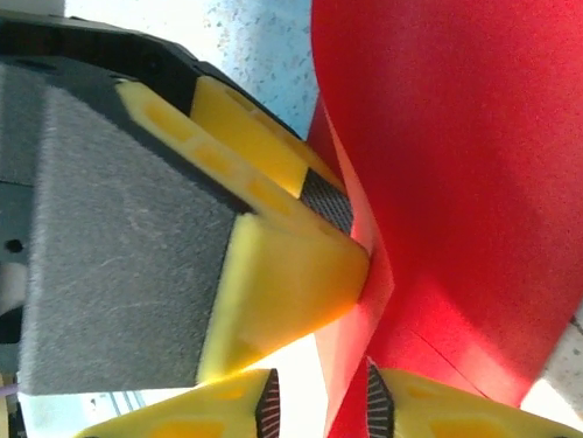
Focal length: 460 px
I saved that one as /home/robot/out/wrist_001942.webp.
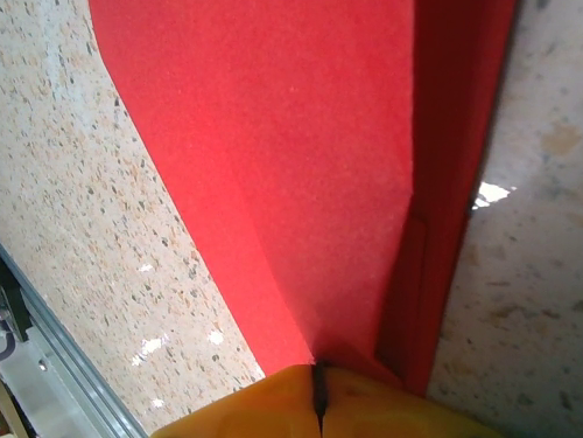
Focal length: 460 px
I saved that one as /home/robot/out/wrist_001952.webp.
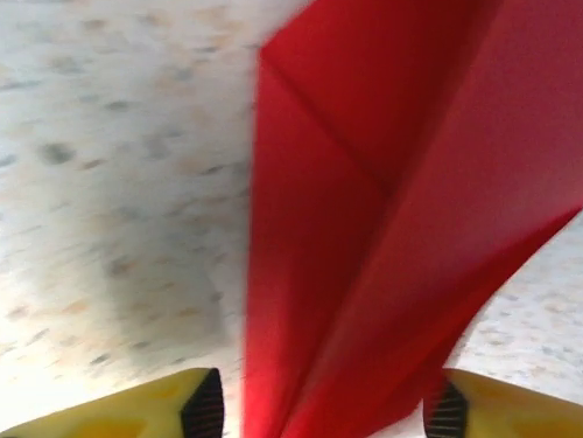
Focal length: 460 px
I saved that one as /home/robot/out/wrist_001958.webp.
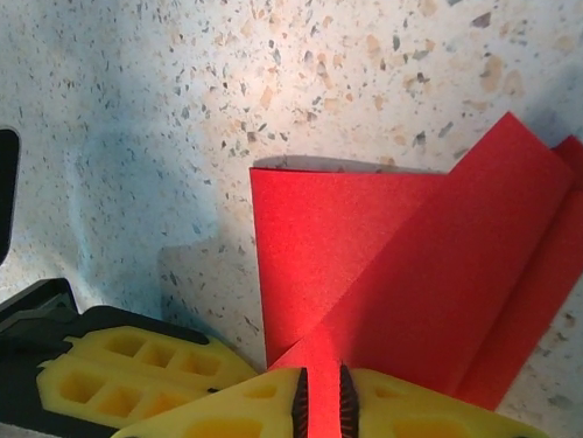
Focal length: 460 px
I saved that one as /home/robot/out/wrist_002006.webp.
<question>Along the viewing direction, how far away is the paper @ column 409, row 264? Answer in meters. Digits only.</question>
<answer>0.088</answer>
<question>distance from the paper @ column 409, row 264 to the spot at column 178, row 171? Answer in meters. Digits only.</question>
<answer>0.084</answer>
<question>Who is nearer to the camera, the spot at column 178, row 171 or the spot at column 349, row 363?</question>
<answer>spot at column 349, row 363</answer>
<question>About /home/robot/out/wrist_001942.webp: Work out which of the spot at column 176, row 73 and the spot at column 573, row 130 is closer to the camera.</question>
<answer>spot at column 573, row 130</answer>
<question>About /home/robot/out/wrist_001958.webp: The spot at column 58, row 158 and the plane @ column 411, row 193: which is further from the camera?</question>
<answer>plane @ column 411, row 193</answer>
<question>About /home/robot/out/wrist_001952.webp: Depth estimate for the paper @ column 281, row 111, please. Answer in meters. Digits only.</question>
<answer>0.071</answer>
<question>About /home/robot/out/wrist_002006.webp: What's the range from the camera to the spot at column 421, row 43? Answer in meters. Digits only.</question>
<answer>0.081</answer>
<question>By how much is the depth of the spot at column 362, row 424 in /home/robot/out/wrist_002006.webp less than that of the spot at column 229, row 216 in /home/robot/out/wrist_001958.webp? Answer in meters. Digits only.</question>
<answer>0.025</answer>
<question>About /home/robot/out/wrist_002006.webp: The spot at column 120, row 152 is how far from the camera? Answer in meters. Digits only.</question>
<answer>0.168</answer>
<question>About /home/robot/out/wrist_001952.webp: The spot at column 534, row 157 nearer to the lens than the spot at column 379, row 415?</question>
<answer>yes</answer>
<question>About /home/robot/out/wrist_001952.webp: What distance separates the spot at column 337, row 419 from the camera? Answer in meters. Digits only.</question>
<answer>0.067</answer>
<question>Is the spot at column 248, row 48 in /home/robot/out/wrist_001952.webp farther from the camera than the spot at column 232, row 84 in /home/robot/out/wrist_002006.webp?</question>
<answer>no</answer>
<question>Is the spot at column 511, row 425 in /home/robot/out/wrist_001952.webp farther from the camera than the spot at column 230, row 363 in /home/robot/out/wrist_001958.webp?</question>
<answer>no</answer>
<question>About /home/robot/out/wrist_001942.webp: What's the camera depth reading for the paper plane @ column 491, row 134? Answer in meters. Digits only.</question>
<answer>0.100</answer>
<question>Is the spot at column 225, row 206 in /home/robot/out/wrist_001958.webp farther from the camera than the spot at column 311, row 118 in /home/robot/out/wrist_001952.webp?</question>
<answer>yes</answer>
